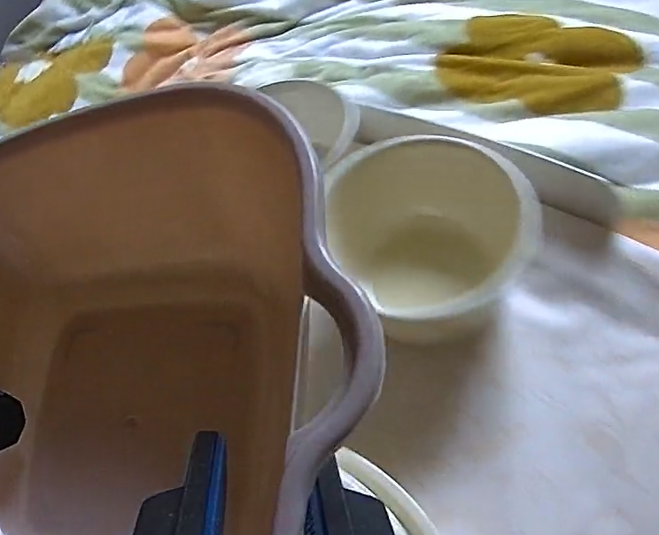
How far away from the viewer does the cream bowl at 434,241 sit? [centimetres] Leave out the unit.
30.6
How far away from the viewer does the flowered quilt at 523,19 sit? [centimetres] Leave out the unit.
72.1
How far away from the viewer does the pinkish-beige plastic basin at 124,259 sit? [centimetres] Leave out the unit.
17.0
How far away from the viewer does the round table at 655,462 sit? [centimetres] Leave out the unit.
21.1
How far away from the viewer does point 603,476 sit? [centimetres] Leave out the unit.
21.6
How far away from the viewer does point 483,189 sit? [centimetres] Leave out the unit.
27.7
